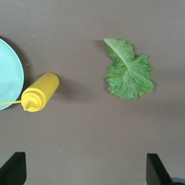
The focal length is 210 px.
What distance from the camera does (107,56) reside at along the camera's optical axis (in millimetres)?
499

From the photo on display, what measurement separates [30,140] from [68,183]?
17.2 cm

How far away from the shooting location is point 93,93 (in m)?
0.531

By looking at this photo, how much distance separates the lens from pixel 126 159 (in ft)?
1.927

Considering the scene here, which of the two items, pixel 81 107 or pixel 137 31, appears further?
pixel 81 107

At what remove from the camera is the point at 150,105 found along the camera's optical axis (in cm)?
53.2

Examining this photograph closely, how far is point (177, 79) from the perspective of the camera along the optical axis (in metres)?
0.506

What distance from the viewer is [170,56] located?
48.9cm

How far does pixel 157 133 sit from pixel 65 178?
0.985ft

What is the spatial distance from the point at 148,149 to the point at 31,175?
0.350 meters

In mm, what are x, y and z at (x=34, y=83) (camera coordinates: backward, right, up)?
(-425, -118, 18)

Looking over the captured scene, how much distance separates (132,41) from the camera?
0.484m

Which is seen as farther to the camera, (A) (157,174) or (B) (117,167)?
(B) (117,167)

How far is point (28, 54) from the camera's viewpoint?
0.510 metres

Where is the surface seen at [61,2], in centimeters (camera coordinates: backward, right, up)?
(-46.6, -7.2, 20.7)

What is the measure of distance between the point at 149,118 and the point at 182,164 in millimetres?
178

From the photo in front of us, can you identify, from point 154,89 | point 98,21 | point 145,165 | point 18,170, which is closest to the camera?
point 18,170
